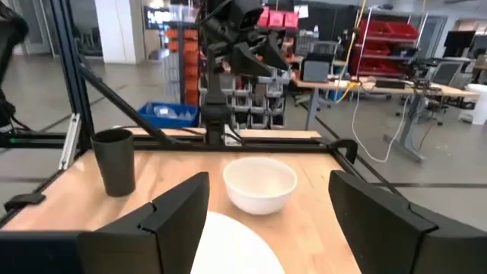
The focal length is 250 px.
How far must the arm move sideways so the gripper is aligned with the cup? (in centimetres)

Left: 26.0cm

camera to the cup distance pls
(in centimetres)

47.3cm

